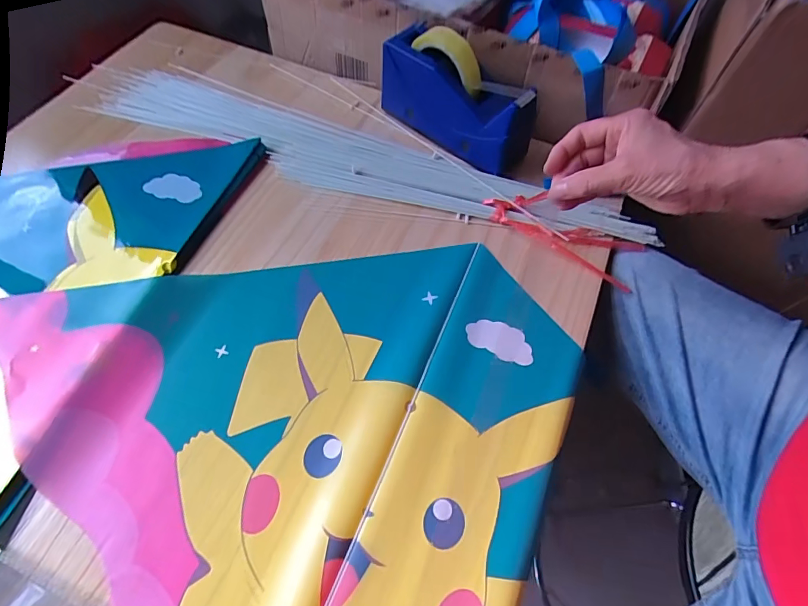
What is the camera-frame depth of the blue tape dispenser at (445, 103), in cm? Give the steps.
Opposite edges: (382, 54), (529, 144)
True size across the view ≈ 22.0 cm
Apparent size = √((529 − 382)² + (144 − 54)²) = 172 px
Focal length ≈ 430 px
Distance from the camera = focal length × true size / apparent size = 430 × 22.0 / 172 = 55.0 cm
